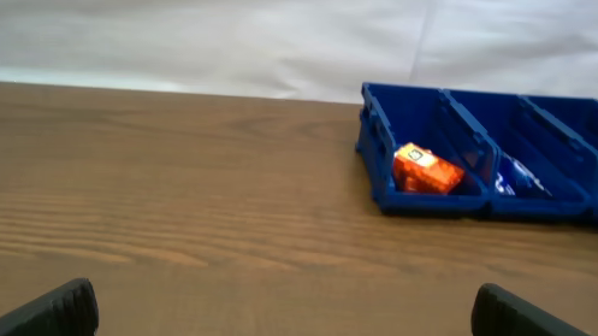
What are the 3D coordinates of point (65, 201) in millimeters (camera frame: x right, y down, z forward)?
(-224, 32, 361)

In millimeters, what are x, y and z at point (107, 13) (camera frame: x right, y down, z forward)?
(-265, -213, 519)

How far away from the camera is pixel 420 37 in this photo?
0.553 metres

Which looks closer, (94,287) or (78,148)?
(94,287)

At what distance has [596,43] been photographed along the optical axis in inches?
22.59

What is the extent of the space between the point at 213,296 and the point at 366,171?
23.9cm

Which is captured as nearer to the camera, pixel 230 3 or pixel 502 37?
pixel 230 3

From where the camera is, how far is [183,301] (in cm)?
28.5

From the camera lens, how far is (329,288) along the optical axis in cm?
31.0

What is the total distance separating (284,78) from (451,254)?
343mm

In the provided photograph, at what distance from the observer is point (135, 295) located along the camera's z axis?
0.284m

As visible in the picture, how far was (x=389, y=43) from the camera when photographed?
1.823 ft

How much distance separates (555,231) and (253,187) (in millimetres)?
306

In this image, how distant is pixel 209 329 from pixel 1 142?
358 mm

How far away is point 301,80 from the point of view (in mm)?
579

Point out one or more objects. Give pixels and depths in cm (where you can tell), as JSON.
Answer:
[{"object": "tray", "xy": [502, 161]}, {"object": "white backdrop", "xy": [200, 18], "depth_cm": 52.7}]

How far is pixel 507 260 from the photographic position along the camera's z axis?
35.9 cm

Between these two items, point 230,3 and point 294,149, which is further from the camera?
point 230,3
